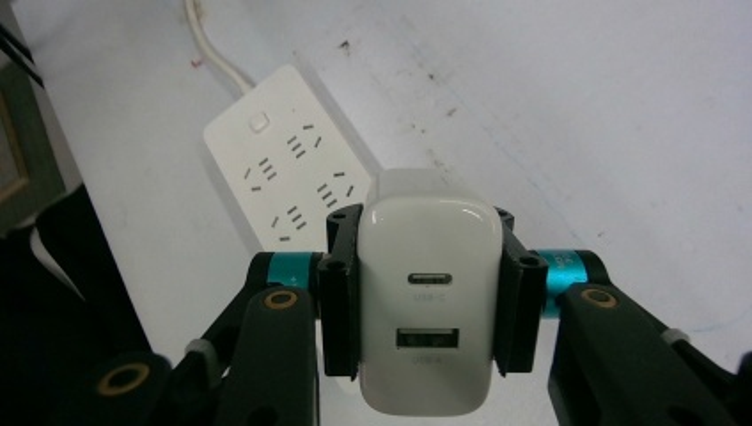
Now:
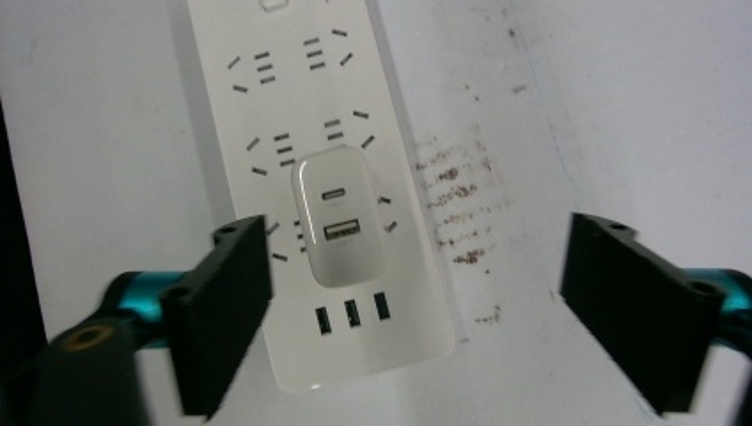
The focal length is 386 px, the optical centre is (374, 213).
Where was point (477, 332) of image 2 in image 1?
hidden
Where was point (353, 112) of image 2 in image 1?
[334, 175]
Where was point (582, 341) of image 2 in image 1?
hidden
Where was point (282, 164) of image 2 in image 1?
[298, 228]
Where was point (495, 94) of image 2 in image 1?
[435, 123]
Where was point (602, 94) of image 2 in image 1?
[514, 91]
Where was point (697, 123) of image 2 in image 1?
[597, 81]
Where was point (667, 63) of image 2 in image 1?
[555, 49]
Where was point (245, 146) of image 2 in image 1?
[270, 225]
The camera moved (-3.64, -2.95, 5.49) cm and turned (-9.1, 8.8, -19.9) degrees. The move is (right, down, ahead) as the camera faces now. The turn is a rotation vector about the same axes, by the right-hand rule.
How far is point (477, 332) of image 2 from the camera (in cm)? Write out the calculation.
In image 1: hidden, so can't triangulate
Depth by eye ≈ 20.2 cm
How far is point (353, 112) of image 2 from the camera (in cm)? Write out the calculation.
In image 1: (334, 175)
Lens distortion: small
Corrected for the turn = (334, 175) rotated by (9.1, -8.8, 19.9) degrees = (299, 88)
Disparity in x = 299 - 353 = -54 px
Pixels from centre = 299 - 374 = -75 px
Depth = (focal length · move right - pixels from centre · move ahead) / disparity = (386 · (-3.64) - (-75) · 5.49) / (-54) = (-1405.04 - (-411.75)) / (-54) = -993.29 / (-54) = 18.4 cm
